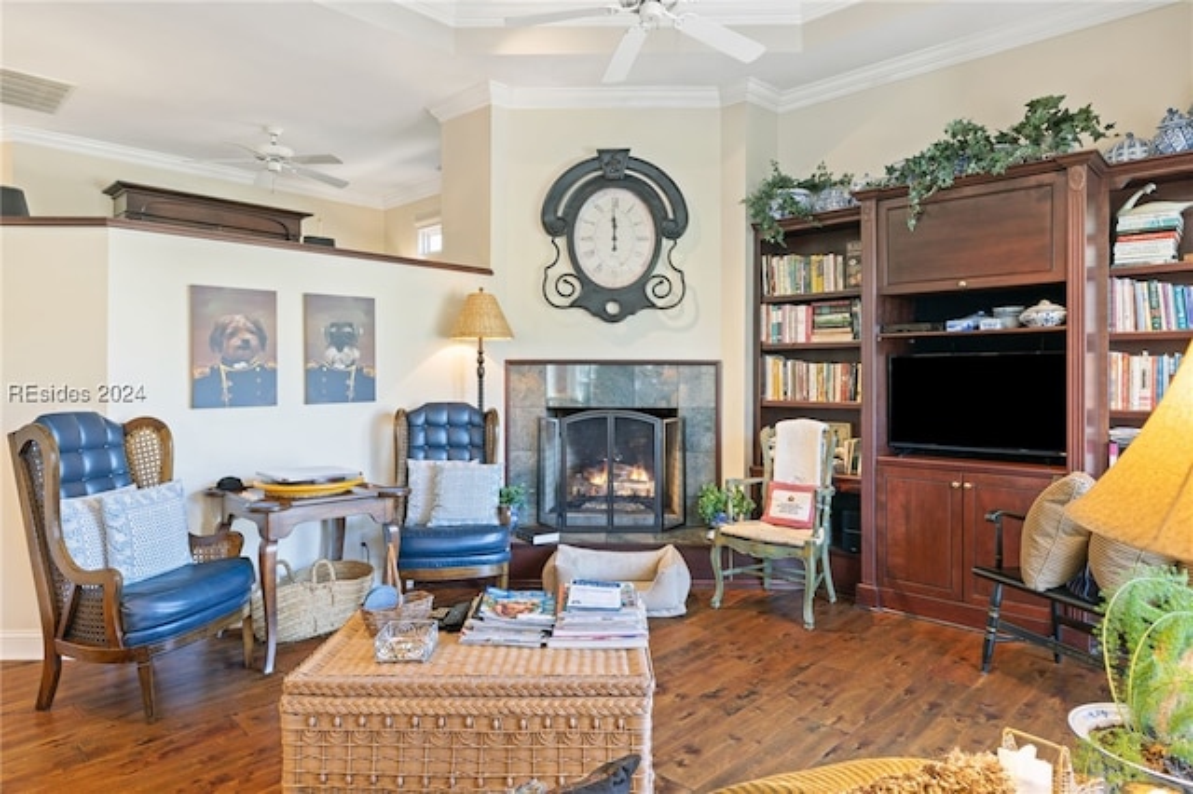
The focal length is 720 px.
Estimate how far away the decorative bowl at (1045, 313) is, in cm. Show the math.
Opposite edges: (1019, 316), (1066, 314)
True size ≈ 23.1 cm
Size in pixels = sqrt((1066 - 1019)^2 + (316 - 314)^2) = 47 px
Depth = focal length * true size / size in pixels = 720 * 23.1 / 47 = 353.9 cm
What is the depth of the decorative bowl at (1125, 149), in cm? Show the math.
Opposite edges: (1106, 156), (1150, 146)
True size ≈ 21.3 cm
Size in pixels = sqrt((1150 - 1106)^2 + (156 - 146)^2) = 45 px
Depth = focal length * true size / size in pixels = 720 * 21.3 / 45 = 340.8 cm
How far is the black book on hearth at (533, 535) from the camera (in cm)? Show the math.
Opposite edges: (512, 533), (560, 537)
True size ≈ 30.0 cm
Size in pixels = sqrt((560 - 512)^2 + (537 - 533)^2) = 48 px
Depth = focal length * true size / size in pixels = 720 * 30.0 / 48 = 450.0 cm
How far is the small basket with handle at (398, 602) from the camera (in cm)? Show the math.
Opposite edges: (394, 545), (370, 635)
True size ≈ 29.0 cm
Size in pixels = sqrt((394 - 370)^2 + (635 - 545)^2) = 93 px
Depth = focal length * true size / size in pixels = 720 * 29.0 / 93 = 224.5 cm
